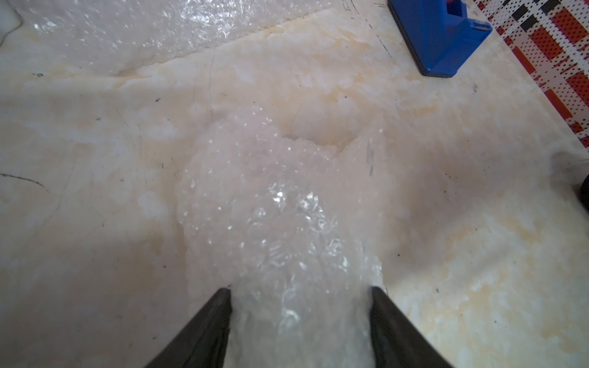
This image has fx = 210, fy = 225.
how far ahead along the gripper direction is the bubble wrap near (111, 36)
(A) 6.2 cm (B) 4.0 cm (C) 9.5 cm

C

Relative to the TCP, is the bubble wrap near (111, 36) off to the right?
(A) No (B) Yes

A

